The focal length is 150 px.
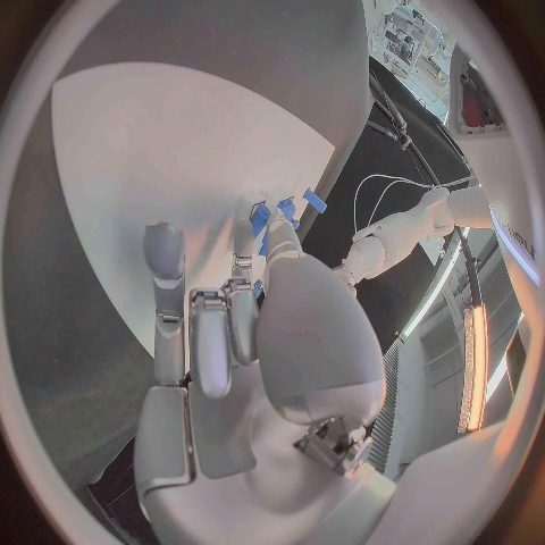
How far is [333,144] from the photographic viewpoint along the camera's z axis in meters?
0.24

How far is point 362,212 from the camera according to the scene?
0.65 m

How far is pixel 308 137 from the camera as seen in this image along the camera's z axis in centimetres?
14.9

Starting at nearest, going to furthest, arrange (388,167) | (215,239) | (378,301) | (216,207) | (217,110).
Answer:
(217,110) → (216,207) → (215,239) → (388,167) → (378,301)

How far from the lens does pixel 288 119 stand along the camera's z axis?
0.10m

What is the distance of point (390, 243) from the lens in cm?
33.0

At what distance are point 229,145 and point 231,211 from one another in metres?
0.05

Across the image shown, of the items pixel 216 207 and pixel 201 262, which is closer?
pixel 216 207

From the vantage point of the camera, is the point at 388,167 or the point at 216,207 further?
the point at 388,167

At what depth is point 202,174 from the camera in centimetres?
7.4

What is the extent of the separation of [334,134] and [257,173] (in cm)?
20.6

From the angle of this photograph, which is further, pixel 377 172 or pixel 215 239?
pixel 377 172

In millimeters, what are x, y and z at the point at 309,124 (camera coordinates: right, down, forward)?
(45, -128, 133)

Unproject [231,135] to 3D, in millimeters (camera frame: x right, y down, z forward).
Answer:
(-21, -62, 73)

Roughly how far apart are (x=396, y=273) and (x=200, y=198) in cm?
124.2

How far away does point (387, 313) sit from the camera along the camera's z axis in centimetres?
92.6

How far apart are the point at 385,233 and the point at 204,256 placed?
435mm

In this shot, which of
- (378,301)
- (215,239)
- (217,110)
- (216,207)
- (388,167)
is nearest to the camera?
(217,110)

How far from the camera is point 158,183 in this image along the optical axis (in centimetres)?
5.5

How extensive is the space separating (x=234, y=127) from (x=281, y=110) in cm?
4.7

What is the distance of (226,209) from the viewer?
111 mm

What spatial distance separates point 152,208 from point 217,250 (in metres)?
0.08

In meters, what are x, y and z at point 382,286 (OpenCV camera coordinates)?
(0.827, 0.087, 0.922)
